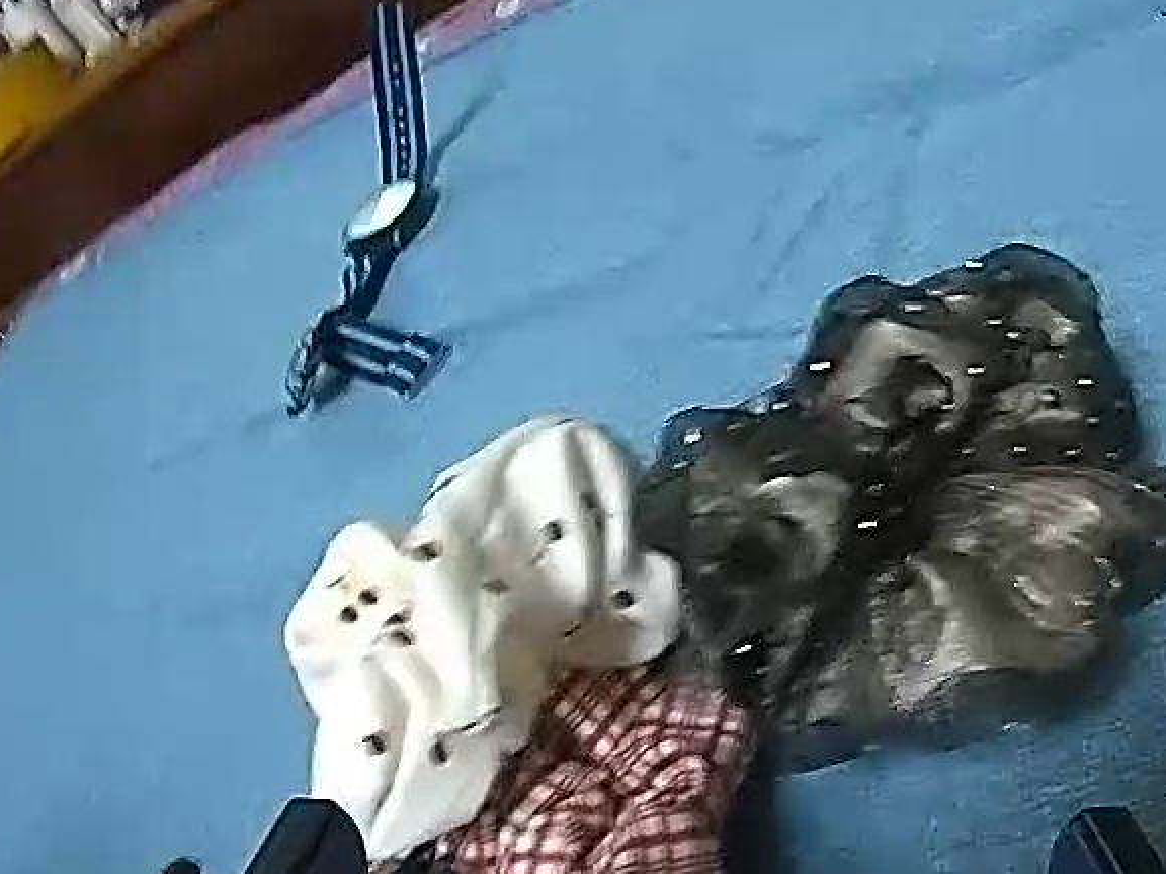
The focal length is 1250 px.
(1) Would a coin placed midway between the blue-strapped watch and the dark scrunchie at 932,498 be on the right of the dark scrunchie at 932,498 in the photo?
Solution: no
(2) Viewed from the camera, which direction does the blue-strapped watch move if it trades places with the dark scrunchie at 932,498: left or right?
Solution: right
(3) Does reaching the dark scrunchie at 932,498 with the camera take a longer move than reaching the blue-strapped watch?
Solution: no
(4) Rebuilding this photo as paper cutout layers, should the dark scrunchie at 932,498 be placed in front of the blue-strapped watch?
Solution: yes
